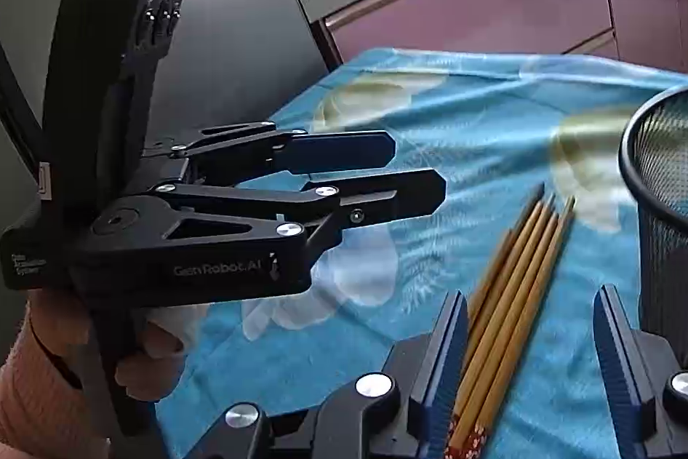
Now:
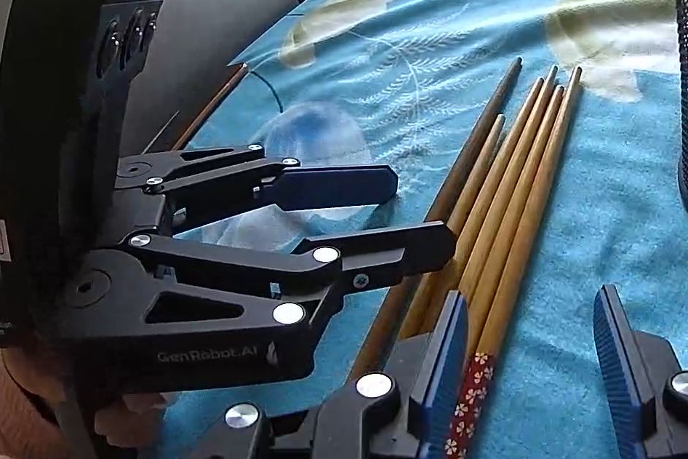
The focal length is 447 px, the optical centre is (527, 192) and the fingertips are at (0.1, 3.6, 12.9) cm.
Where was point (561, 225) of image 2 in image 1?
[545, 335]
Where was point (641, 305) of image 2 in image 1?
[599, 400]
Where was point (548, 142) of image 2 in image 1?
[542, 263]
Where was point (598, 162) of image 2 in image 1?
[578, 284]
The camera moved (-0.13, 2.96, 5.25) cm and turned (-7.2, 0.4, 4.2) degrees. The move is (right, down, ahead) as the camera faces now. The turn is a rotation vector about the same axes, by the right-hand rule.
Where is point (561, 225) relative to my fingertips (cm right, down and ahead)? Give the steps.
In image 1: (545, 335)
Lens distortion: too large to triangulate
Depth ≈ 16.4 cm
Right of the camera = (x − centre x) × depth / focal length = (561 − 527) × 16.4 / 447 = 1.2 cm
Down from the camera = (y − centre y) × depth / focal length = (225 − 192) × 16.4 / 447 = 1.2 cm
From the fingertips = (right, down, depth) − fingertips = (1.2, 1.2, 16.4) − (0.1, 3.6, 12.9) = (1.1, -2.4, 3.5) cm
Would the fingertips close on that exact spot? no
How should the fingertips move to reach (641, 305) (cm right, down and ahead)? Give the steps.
In image 1: (599, 400)
Lens distortion: too large to triangulate
Depth ≈ 13.5 cm
Right of the camera ≈ 3.6 cm
Down from the camera ≈ 3.6 cm
From the fingertips = (right, down, depth) − fingertips = (3.6, 3.6, 13.5) − (0.1, 3.6, 12.9) = (3.5, 0.0, 0.6) cm
Would the fingertips close on that exact spot? maybe
